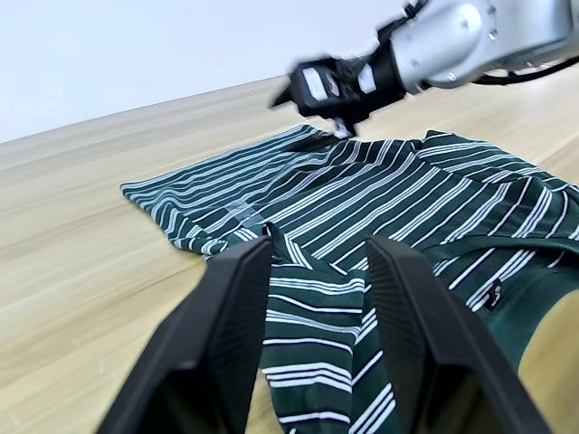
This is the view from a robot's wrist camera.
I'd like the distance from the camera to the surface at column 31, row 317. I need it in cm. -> Estimated at 21.9 centimeters.
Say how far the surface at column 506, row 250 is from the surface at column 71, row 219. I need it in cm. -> Best guess: 45.5 centimeters.
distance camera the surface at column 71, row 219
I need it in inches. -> 13.0 inches from the camera.
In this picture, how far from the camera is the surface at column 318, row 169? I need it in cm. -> It's roughly 36.3 centimeters from the lens.
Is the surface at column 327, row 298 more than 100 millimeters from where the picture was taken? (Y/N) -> Y
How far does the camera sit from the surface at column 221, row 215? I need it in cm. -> Maybe 29.9 centimeters.
